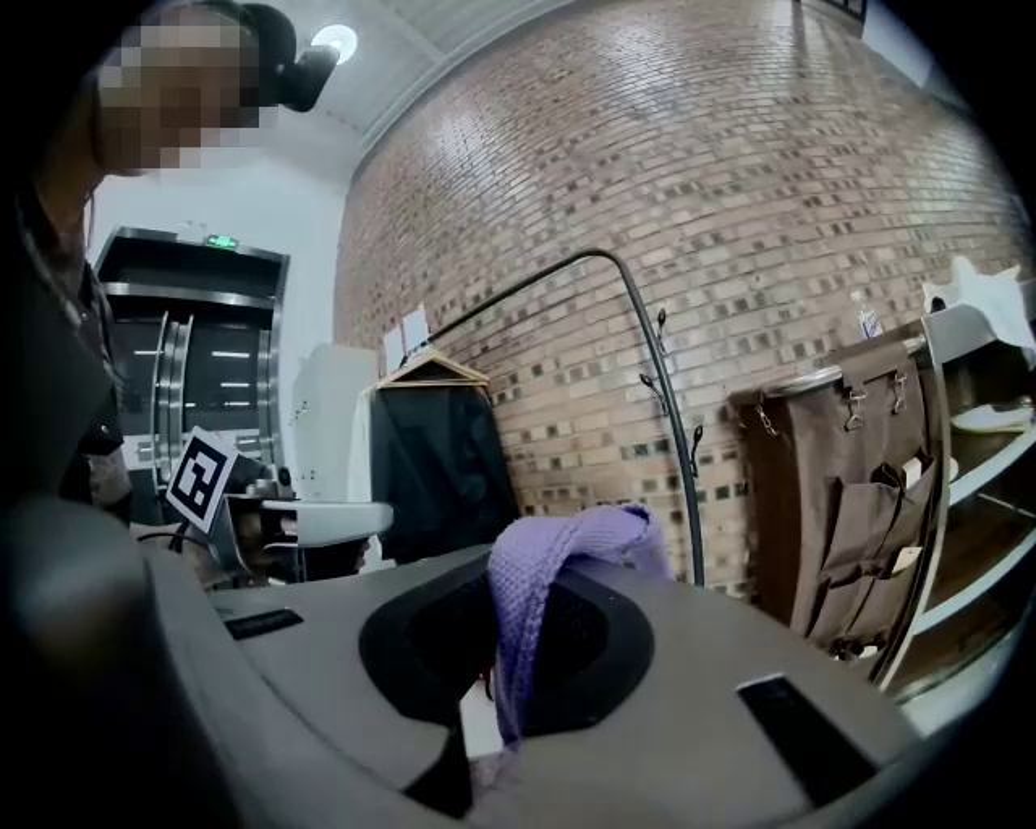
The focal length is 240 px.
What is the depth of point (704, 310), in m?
0.632
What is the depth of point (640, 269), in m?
0.729
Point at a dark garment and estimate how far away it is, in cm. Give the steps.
Position in the image: (437, 455)
Edges: (373, 479), (503, 458)
Size in the image = sqrt((503 - 373)**2 + (479 - 458)**2) = 132 px
Actual size ~ 47.5 cm
Depth = focal length * actual size / size in the image = 240 * 47.5 / 132 = 86.4 cm
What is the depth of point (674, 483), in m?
0.699
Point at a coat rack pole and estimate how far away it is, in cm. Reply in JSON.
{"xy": [591, 251], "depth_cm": 60.4}
